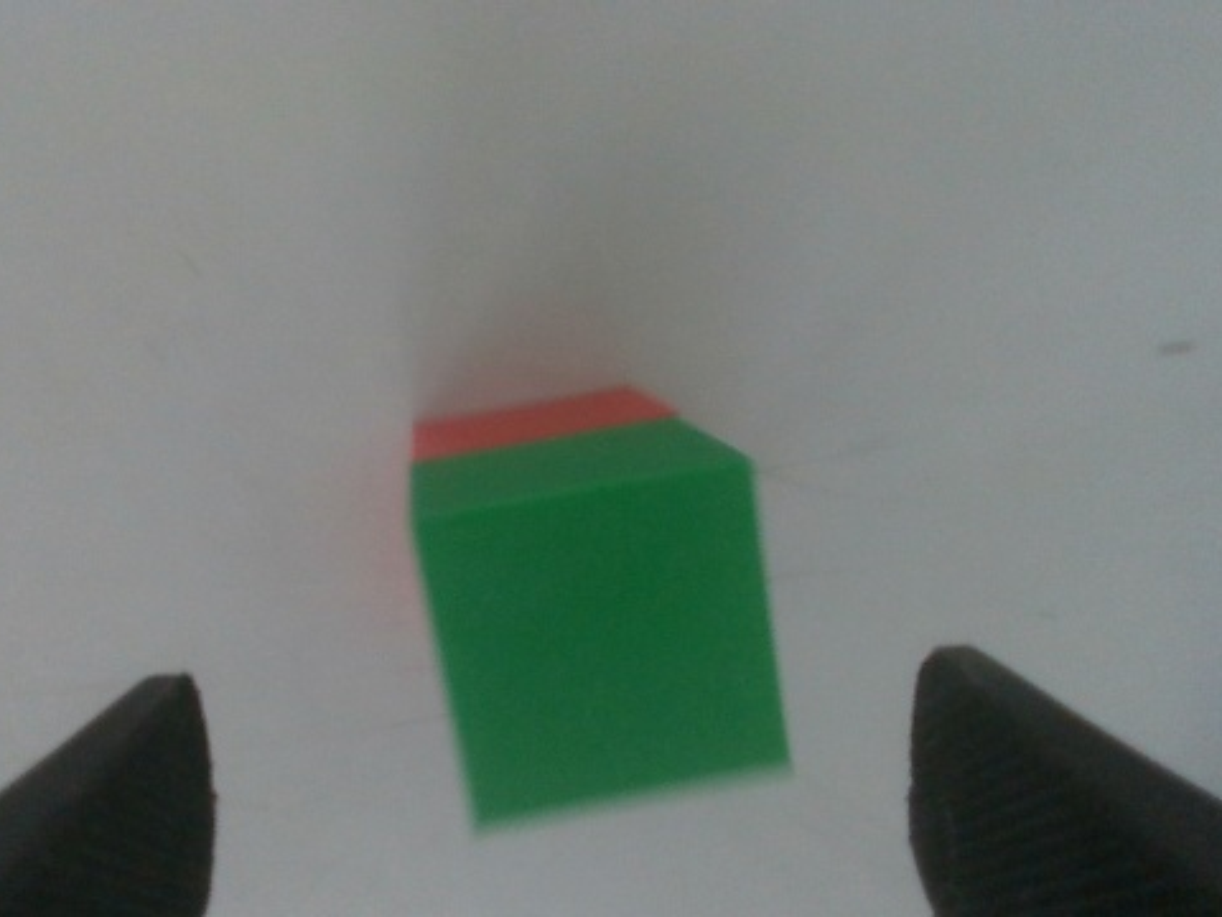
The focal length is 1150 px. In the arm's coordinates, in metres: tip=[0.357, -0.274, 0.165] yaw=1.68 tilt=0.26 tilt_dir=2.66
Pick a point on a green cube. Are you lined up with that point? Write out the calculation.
Green cube: pixel (589, 546)
Where the gripper would land: (537, 676)
Offset right in the image ~ 0.007 m
Offset up in the image ~ 0.016 m
Image right, in the arm's axes = (cos(yaw), sin(yaw)) = (cos(1.68), sin(1.68)) = (-0.109, 0.994)
Image up, in the arm's axes = (-sin(yaw), cos(yaw)) = (-0.994, -0.109)
Move = offset right * image right + offset up * image up = 0.007 * (-0.109, 0.994) + 0.016 * (-0.994, -0.109) = (-0.017, 0.005) m
New position = tip + move = (0.357, -0.274) + (-0.017, 0.005) = (0.340, -0.269) m
Distance to move = sqrt((-0.017)**2 + 0.005**2) = 0.018 m
Lined up (within 0.02 m)? 0.018 < 0.02, so yes
